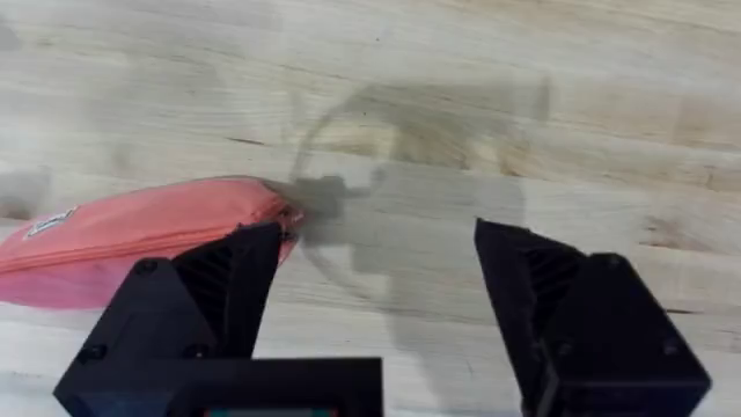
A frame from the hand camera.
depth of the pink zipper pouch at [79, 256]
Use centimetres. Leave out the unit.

27.7

